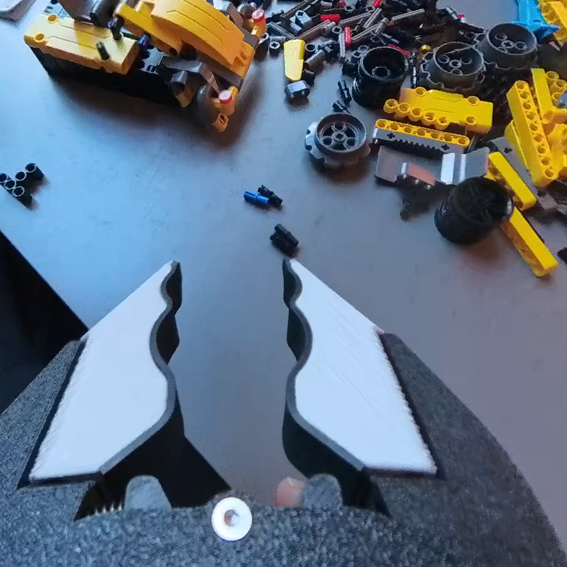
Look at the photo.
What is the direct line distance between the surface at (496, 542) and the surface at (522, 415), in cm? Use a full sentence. Measured point to point, the surface at (496, 542) and the surface at (522, 415) are 14.7 cm apart.
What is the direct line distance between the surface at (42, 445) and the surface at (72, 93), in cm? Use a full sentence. Measured point to point, the surface at (42, 445) and the surface at (72, 93) are 25.9 cm apart.
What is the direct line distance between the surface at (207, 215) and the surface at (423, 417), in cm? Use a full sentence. Measured point to point, the surface at (207, 215) and the surface at (423, 417) are 16.3 cm apart.
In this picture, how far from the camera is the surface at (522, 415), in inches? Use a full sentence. The distance between the lens and the surface at (522, 415) is 7.0 in.
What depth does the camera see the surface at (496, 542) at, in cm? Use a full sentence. The distance between the lens and the surface at (496, 542) is 5.6 cm.
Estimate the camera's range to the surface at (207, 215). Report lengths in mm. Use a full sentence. The camera sees the surface at (207, 215) at a depth of 203 mm.
